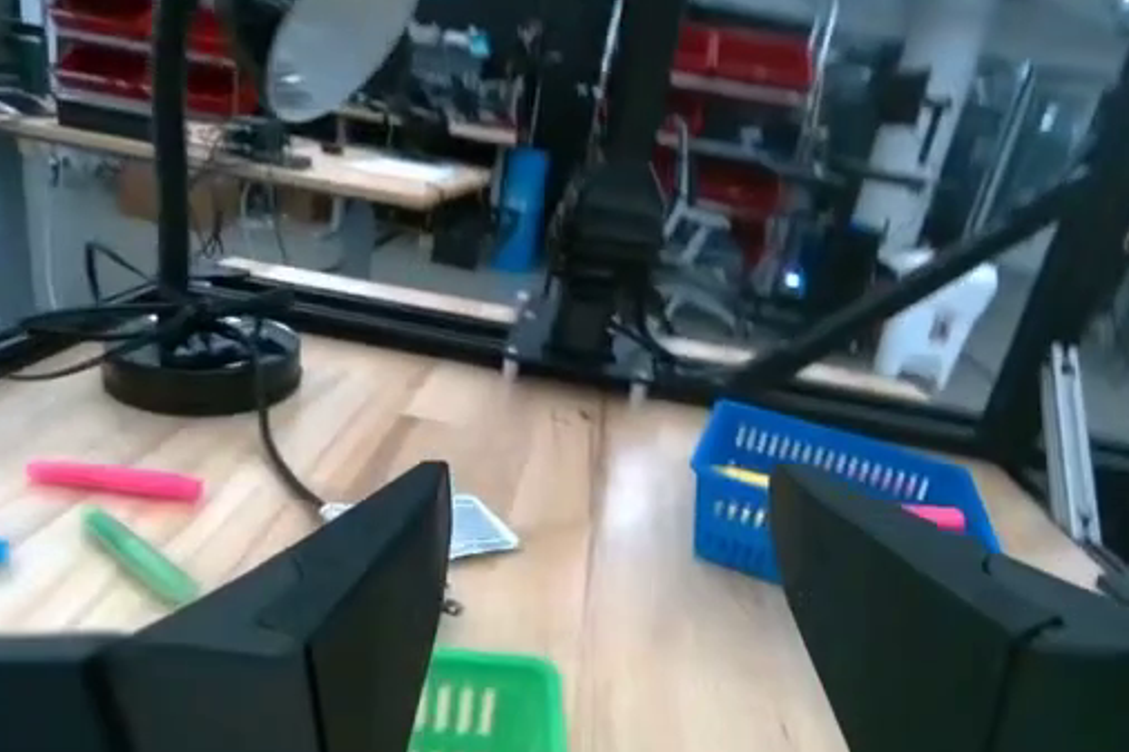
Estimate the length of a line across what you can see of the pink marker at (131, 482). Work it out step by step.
Real span ≈ 8.7 cm
Endpoints: (27, 469), (202, 491)
Span in pixels = √((202 - 27)² + (491 - 469)²) = 176 px
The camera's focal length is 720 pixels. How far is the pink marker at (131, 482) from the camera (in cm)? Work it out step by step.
Depth = focal length · real span / span in pixels = 720 · 8.7 / 176 = 35.6 cm
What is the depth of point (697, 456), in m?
0.387
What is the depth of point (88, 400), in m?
0.451
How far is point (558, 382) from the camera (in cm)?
60.8
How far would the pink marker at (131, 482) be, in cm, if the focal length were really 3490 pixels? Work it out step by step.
Depth = focal length · real span / span in pixels = 3490 · 8.7 / 176 = 172.5 cm
